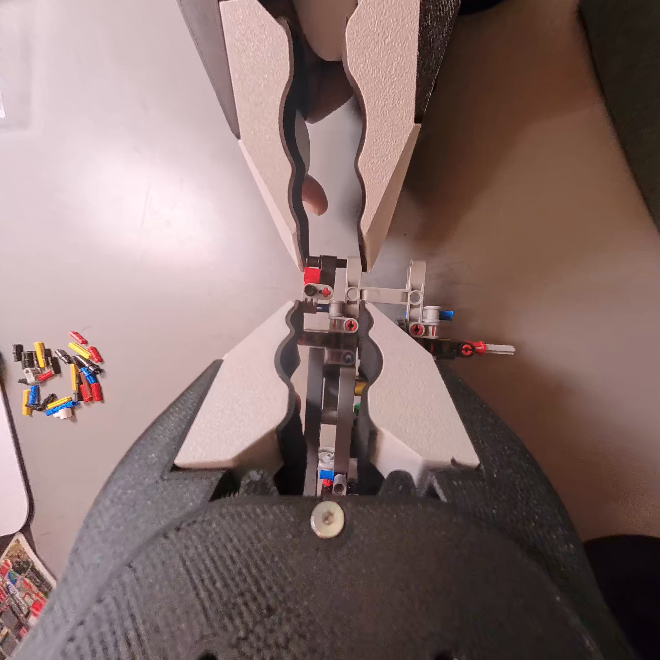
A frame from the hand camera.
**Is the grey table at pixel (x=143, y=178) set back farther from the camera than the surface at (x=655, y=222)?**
Yes

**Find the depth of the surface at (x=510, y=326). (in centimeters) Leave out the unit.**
17.1

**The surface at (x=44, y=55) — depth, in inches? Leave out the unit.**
9.6

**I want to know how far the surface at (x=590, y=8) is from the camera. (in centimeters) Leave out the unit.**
15.1

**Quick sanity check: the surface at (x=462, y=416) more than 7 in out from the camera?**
No

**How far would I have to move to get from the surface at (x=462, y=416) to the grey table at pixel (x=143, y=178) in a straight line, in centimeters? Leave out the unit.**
28.2

